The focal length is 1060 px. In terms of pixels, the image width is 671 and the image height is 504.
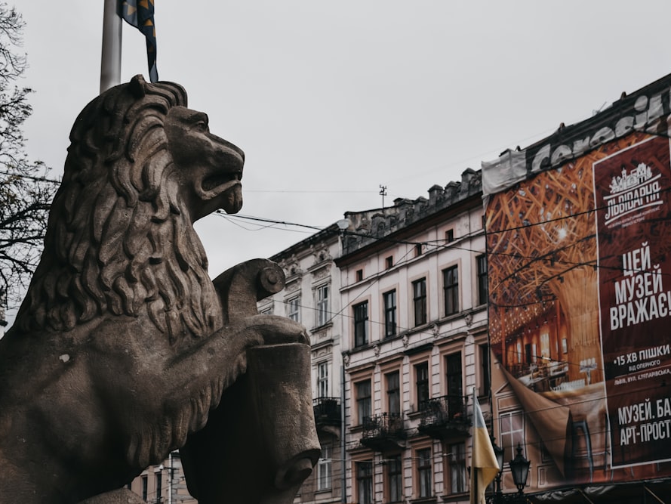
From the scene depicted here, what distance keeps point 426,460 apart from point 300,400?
31582mm

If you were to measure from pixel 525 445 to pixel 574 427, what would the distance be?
2.27 meters

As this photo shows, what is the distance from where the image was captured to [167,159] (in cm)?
424

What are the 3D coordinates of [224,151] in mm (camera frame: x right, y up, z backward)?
(-462, 418, -4407)

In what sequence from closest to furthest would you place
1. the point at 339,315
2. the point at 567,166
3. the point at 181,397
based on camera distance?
the point at 181,397 < the point at 567,166 < the point at 339,315

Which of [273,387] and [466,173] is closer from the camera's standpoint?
[273,387]

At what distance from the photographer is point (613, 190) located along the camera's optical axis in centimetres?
2846

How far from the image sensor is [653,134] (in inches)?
1070

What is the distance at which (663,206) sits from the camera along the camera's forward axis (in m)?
26.7

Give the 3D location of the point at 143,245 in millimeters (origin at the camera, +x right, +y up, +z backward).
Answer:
(-733, 26, -4031)

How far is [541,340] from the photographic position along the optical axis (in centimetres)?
3051

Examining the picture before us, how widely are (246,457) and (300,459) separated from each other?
0.78 feet

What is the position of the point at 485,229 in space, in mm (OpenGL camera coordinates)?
(4723, 712, -33175)

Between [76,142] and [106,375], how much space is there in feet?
3.22

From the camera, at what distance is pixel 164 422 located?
3860 mm

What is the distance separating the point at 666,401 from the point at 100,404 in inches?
938

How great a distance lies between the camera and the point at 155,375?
386cm

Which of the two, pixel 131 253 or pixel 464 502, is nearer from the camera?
pixel 131 253

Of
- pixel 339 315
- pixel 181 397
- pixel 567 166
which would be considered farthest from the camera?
pixel 339 315

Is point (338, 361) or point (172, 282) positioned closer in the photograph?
point (172, 282)

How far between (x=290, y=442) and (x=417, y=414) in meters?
31.8

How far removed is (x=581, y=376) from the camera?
28718 millimetres

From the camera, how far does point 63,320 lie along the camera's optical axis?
3899mm
